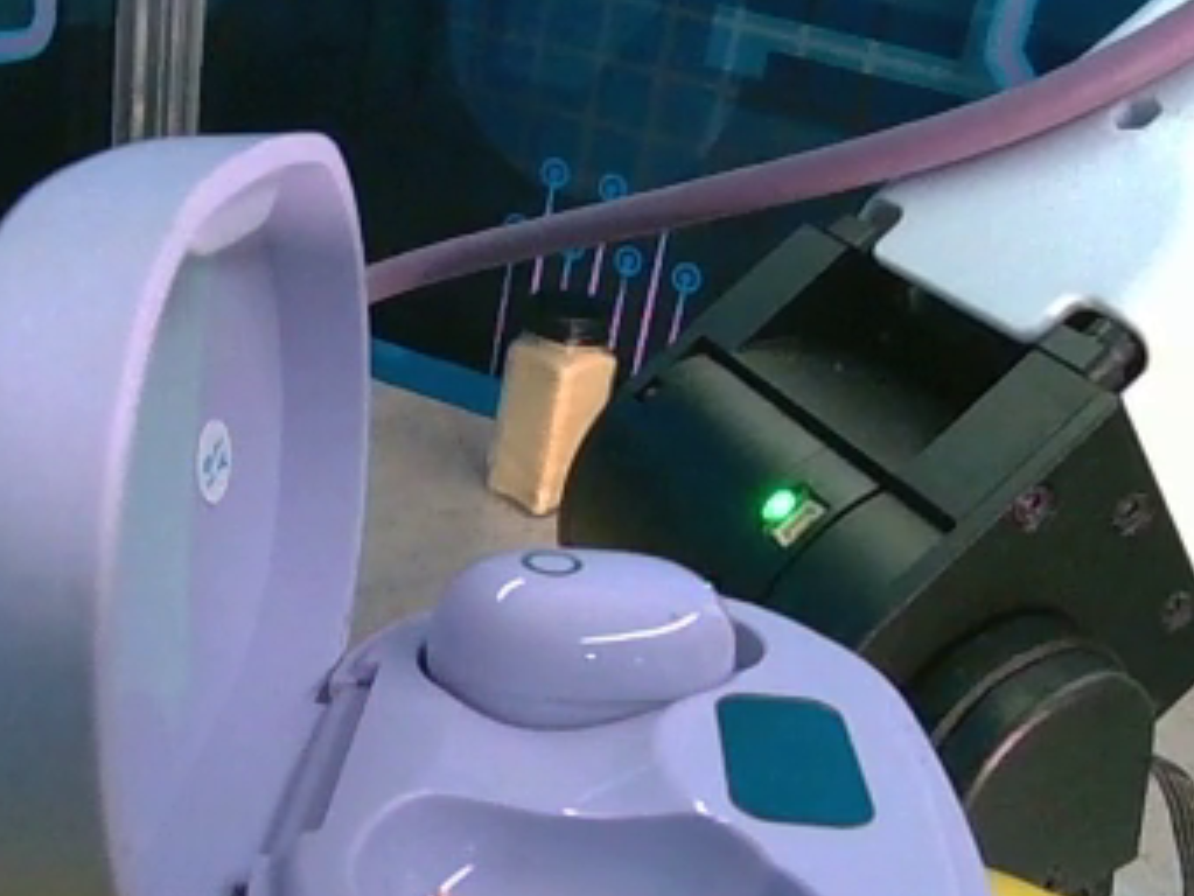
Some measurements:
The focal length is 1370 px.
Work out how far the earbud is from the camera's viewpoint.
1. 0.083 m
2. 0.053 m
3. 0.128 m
1.

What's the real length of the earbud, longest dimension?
0.020 m.

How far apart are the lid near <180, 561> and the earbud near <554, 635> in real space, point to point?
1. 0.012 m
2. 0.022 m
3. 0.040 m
2.

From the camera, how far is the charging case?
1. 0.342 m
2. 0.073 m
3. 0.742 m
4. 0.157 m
2.

